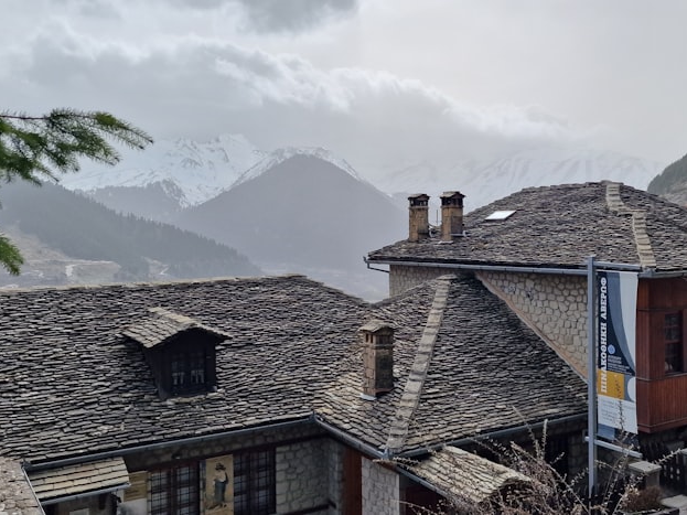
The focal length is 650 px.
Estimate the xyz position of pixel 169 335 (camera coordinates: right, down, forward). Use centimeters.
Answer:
(-318, 145, 1243)

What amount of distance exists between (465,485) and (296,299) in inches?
326

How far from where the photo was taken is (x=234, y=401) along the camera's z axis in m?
12.7

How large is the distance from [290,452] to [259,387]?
1.42 metres

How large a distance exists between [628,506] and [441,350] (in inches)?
185

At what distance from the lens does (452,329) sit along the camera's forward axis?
47.7 ft

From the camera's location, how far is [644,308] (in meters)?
12.4

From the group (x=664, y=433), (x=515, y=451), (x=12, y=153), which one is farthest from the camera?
(x=664, y=433)

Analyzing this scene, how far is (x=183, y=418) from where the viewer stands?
1205cm

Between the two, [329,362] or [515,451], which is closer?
[515,451]

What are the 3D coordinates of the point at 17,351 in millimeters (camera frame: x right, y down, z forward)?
(-6021, 1749, 12885)

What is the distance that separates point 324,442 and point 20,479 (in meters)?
5.44

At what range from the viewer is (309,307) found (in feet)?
54.7

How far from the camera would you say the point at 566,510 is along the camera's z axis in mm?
10343

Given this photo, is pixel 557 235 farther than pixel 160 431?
Yes

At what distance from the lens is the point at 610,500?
1130 centimetres

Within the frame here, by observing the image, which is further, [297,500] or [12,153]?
[297,500]

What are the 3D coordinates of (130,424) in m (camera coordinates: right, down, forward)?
(-3.64, 2.89, 11.72)

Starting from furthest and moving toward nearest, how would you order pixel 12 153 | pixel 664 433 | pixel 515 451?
pixel 664 433 > pixel 515 451 > pixel 12 153

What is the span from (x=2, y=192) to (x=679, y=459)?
44.7ft

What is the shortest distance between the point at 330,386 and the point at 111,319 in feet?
15.9

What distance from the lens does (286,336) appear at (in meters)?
15.1

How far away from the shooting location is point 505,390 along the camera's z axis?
12878 mm
